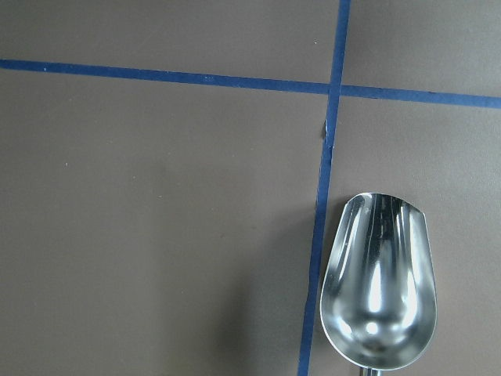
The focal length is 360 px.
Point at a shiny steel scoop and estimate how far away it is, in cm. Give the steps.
Pixel: (378, 301)
Edges: (323, 283), (434, 283)
Size in pixels = 434 - 323 = 111 px
Real size ≈ 9.6 cm
Depth = focal length · real size / size in pixels = 360 · 9.6 / 111 = 31.1 cm
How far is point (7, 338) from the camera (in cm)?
38.2
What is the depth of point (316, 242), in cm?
34.9
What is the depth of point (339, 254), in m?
0.330
